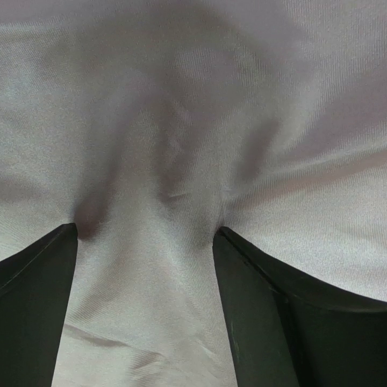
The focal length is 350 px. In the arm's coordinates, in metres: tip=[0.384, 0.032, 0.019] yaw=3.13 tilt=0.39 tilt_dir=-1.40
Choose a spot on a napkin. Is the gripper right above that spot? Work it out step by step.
Napkin: at (146, 97)
Going straight down, the gripper lands at: (145, 228)
Gap right in the picture ~ 0.001 m
Gap up in the picture ~ 0.057 m
Picture right, in the arm's axes = (cos(yaw), sin(yaw)) = (cos(3.13), sin(3.13)) = (-1.000, 0.012)
Picture up, in the arm's axes = (-sin(yaw), cos(yaw)) = (-0.012, -1.000)
Move = gap right * picture right + gap up * picture up = 0.001 * (-1.000, 0.012) + 0.057 * (-0.012, -1.000) = (-0.002, -0.057) m
Goal = tip + move = (0.384, 0.032) + (-0.002, -0.057) = (0.382, -0.025) m
Distance to move = sqrt((-0.002)**2 + (-0.057)**2) = 0.057 m
Lined up (within 0.02 m)? 0.057 >= 0.02, so no
